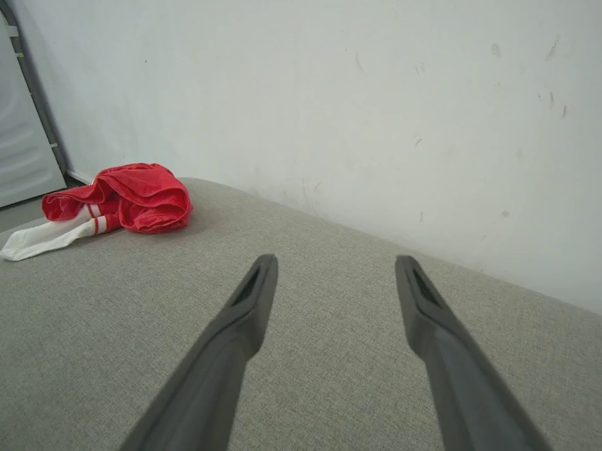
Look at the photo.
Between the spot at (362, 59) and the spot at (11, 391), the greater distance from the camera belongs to the spot at (362, 59).
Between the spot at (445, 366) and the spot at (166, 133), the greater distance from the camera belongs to the spot at (166, 133).
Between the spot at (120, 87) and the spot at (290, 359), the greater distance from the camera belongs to the spot at (120, 87).
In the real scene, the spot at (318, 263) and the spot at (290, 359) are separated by 140 mm, point to point.
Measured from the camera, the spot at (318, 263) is 376 mm away.
